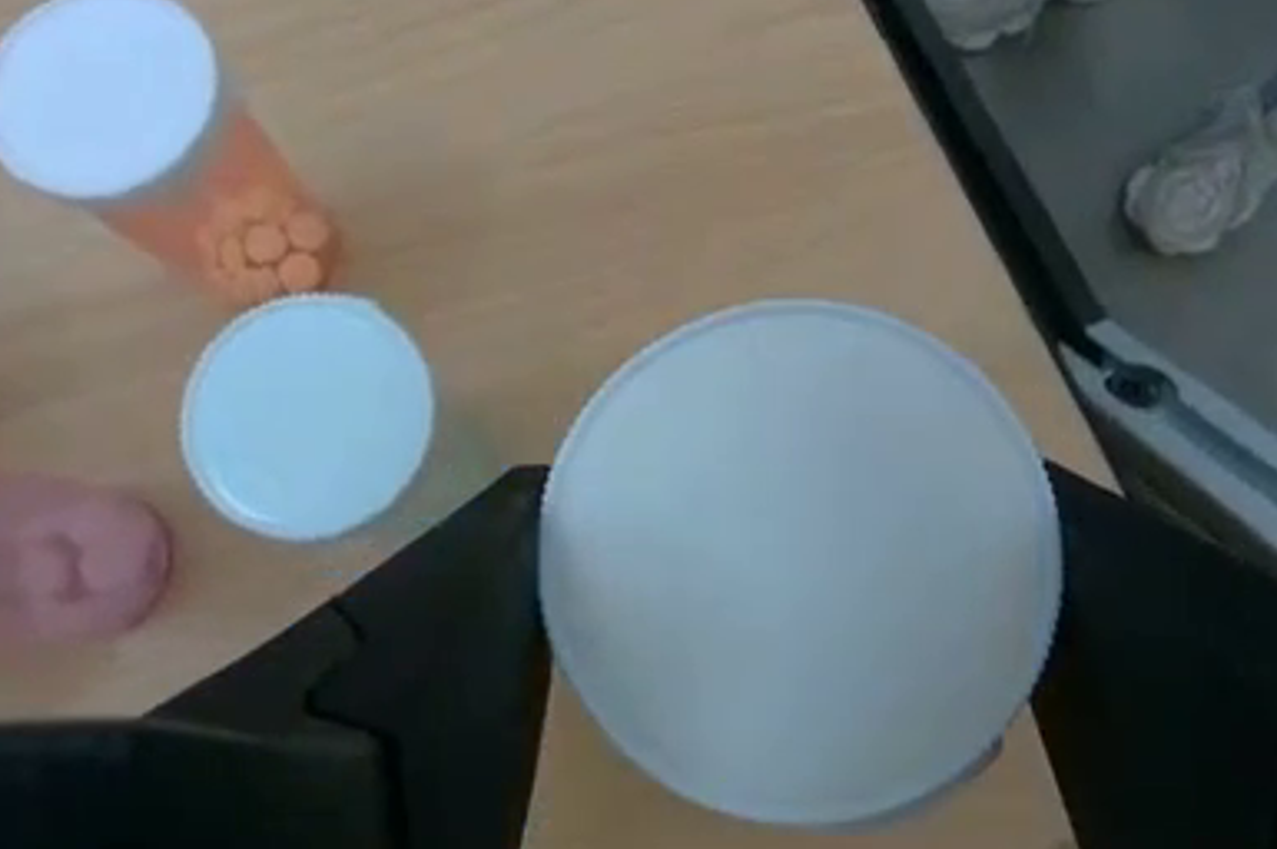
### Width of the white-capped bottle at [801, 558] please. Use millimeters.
43 millimeters

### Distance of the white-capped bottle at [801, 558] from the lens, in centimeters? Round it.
9 centimeters

